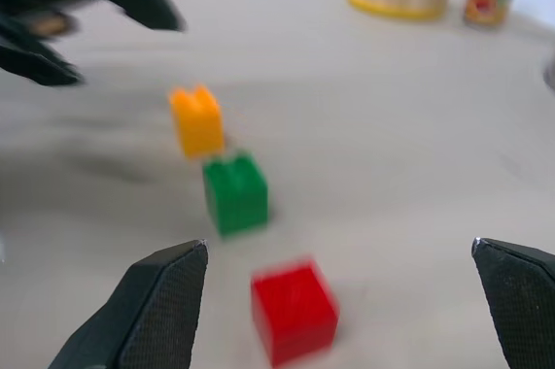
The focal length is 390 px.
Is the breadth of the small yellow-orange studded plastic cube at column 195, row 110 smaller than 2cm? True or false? False.
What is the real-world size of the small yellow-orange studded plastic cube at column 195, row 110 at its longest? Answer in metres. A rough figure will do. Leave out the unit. 0.05
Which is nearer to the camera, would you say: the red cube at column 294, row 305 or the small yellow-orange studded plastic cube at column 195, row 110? red cube
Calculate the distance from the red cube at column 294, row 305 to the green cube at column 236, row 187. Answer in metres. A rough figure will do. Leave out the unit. 0.08
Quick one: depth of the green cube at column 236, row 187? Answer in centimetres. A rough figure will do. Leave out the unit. 22
